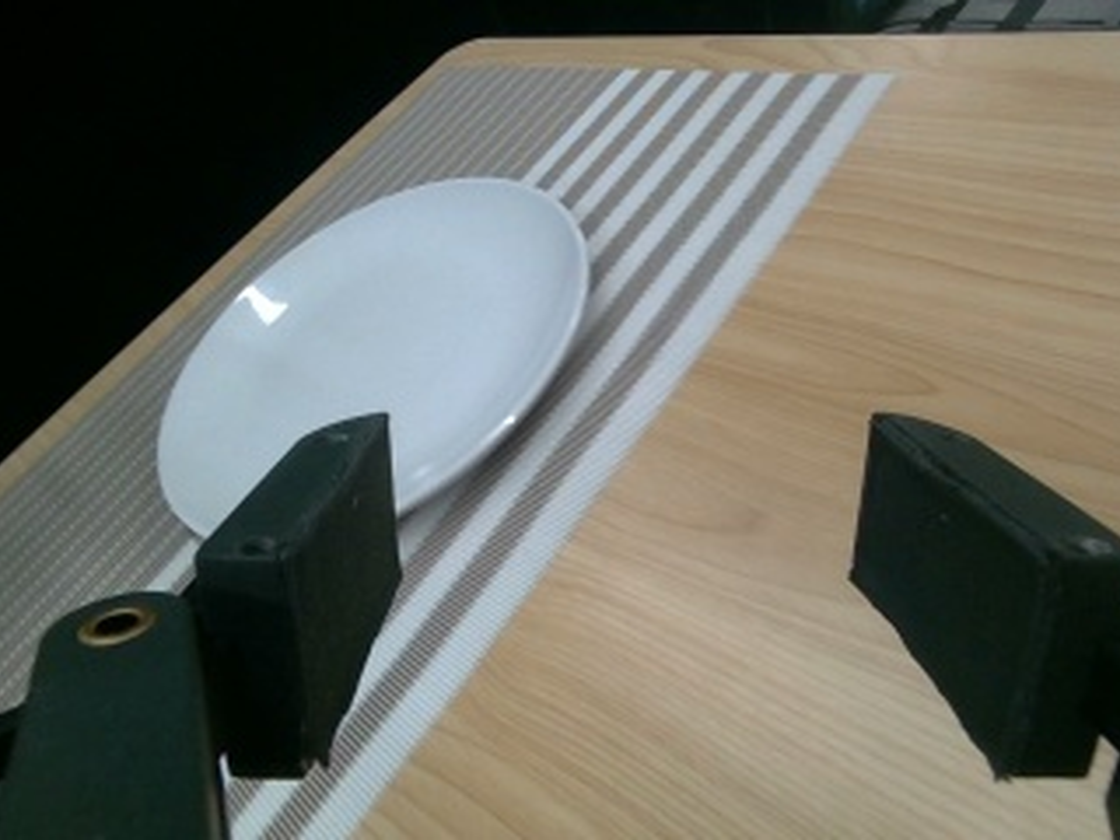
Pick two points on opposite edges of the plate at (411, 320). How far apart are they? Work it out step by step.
Physical span: about 19.6 cm
Opposite edges: (172, 508), (571, 223)
Span in pixels = sqrt((571 - 172)^2 + (508 - 223)^2) = 490 px
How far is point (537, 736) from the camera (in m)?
0.20
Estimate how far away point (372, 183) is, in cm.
44.3
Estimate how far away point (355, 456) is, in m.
0.09
